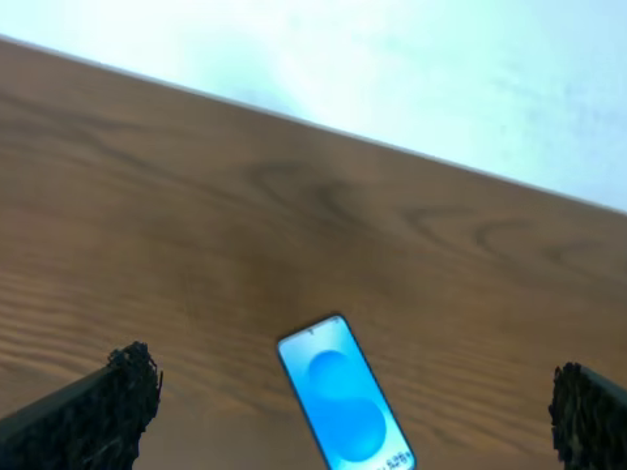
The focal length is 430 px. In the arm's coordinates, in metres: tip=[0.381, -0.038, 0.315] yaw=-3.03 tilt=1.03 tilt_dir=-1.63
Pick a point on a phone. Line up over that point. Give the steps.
Phone: pixel (353, 422)
Spot straight below the gripper: (248, 462)
Error right in the picture ≈ 0.089 m
Error up in the picture ≈ 0.034 m
Picture right, in the arm's axes = (cos(yaw), sin(yaw)) = (cos(-3.03), sin(-3.03)) = (-0.994, -0.111)
Picture up, in the arm's axes = (-sin(yaw), cos(yaw)) = (0.111, -0.994)
Move = error right × picture right + error up × picture up = 0.089 × (-0.994, -0.111) + 0.034 × (0.111, -0.994) = (-0.085, -0.044) m
New position = tip + move = (0.381, -0.038) + (-0.085, -0.044) = (0.296, -0.082) m
Length of the move = √((-0.085)² + (-0.044)²) = 0.096 m
Lined up to begin with (within 0.02 m)? 0.096 ≥ 0.02, so no
